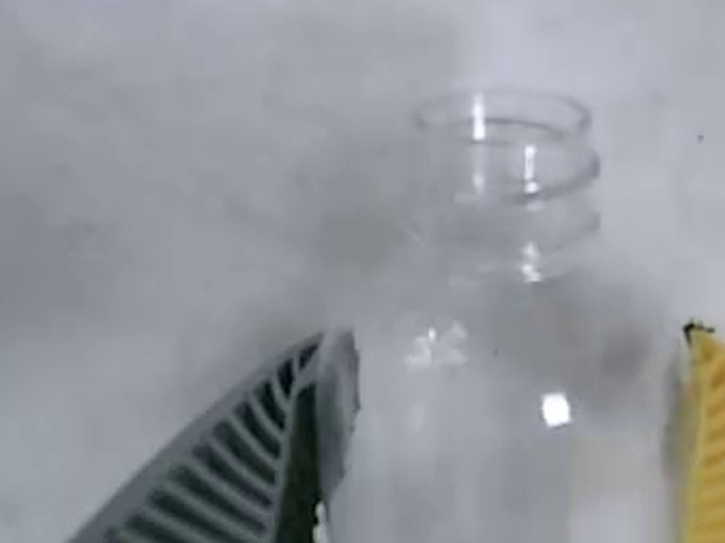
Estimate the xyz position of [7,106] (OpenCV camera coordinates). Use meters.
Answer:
(-0.043, -0.020, 0.122)

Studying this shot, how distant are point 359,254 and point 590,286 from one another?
0.102 feet

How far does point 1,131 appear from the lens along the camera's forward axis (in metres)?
0.12

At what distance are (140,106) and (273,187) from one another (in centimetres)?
1.9

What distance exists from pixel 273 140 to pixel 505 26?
32 mm

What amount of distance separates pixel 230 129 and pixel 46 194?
2.5 centimetres

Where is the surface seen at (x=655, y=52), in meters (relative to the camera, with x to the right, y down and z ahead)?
(0.035, -0.026, 0.112)

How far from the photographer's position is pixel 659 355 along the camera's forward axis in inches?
5.09

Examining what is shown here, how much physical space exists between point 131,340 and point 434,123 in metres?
0.05

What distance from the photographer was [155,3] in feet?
0.38

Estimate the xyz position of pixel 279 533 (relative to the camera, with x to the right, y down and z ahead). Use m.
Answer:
(-0.009, 0.031, 0.117)

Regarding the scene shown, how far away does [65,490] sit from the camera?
0.470 ft

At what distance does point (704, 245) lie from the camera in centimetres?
12.1

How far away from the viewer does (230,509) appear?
4.65 inches

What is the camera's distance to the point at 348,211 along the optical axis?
0.406 ft

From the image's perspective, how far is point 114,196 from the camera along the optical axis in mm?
125

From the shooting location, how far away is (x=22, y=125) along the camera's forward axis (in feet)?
0.40

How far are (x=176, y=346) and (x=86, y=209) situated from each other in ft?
0.07
